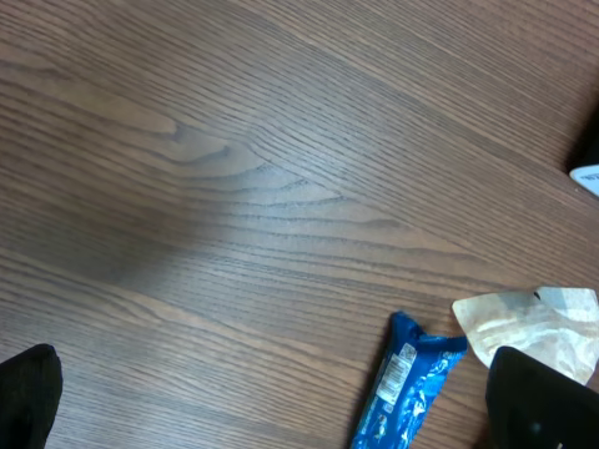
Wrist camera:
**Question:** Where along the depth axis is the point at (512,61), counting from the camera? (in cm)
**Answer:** 34.0

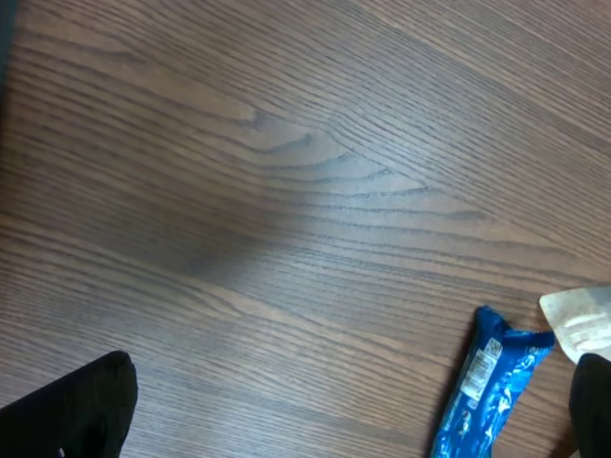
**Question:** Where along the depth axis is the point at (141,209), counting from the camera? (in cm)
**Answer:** 28.4

